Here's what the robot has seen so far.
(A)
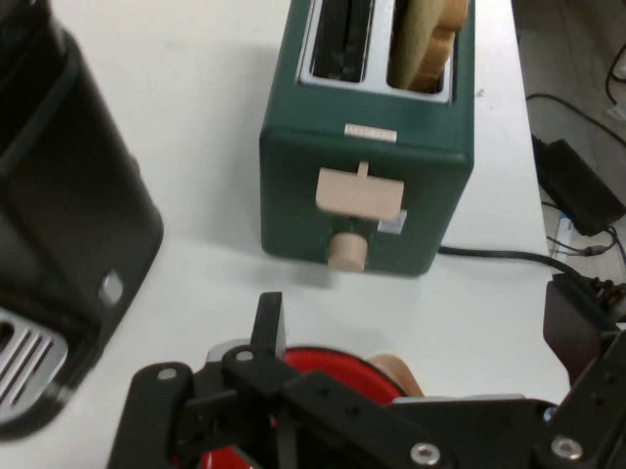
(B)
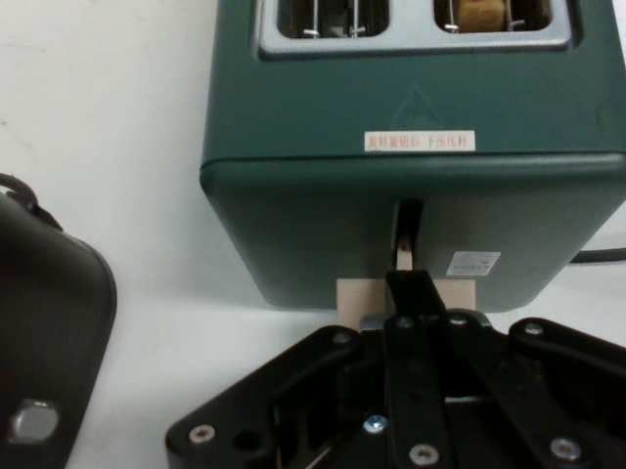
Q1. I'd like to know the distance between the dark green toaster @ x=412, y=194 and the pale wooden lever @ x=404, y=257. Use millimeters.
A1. Around 40 mm

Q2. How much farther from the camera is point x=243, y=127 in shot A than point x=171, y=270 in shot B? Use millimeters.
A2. 216 mm

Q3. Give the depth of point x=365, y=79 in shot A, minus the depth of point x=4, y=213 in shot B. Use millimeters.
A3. 123 mm

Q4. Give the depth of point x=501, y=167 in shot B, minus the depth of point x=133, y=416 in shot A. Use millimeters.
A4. 49 mm

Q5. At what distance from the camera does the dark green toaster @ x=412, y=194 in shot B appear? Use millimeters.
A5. Around 169 mm

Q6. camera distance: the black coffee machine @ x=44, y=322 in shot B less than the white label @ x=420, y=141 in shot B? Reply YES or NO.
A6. NO

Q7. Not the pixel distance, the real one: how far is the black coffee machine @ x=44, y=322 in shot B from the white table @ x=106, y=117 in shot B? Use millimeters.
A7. Around 157 mm

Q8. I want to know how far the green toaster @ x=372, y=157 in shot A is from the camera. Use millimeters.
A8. Around 342 mm

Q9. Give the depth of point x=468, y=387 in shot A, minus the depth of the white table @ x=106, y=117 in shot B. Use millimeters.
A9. 61 mm

